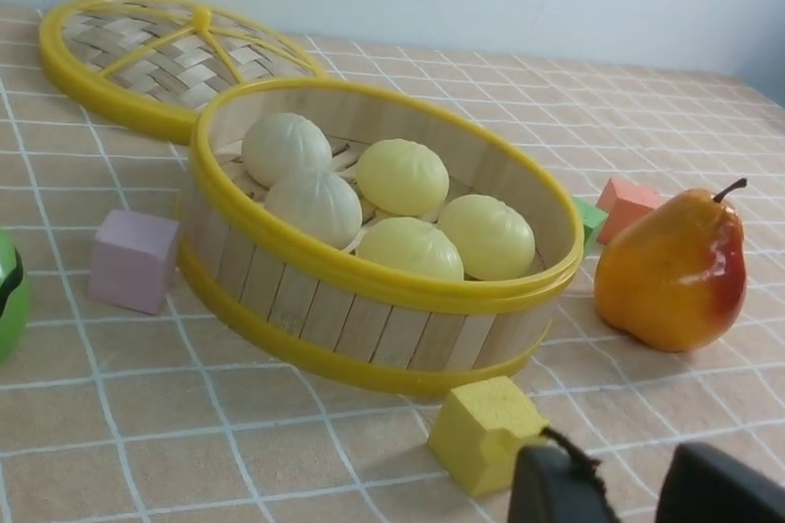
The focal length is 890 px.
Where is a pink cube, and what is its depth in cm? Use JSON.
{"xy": [136, 237], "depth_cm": 42.5}
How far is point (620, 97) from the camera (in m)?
0.91
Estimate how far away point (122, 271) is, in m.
0.42
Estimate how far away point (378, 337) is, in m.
0.42
